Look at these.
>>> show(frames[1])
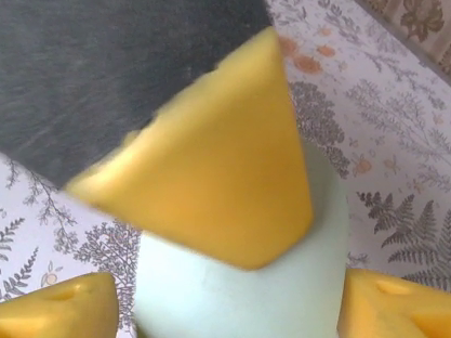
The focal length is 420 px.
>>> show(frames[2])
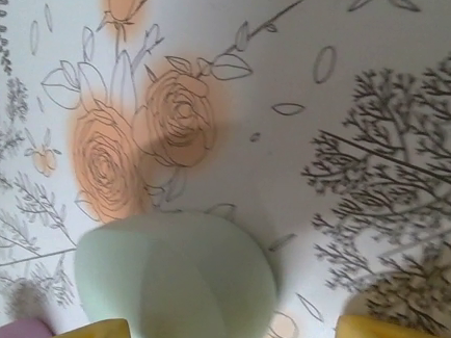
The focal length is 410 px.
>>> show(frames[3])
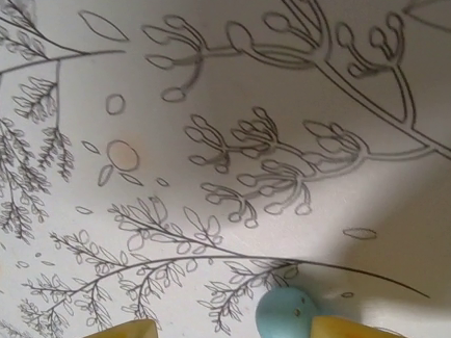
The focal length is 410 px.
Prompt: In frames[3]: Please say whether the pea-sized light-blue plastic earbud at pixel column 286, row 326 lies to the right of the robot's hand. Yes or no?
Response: Yes

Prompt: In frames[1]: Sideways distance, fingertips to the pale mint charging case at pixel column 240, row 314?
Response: Right: 0.002m

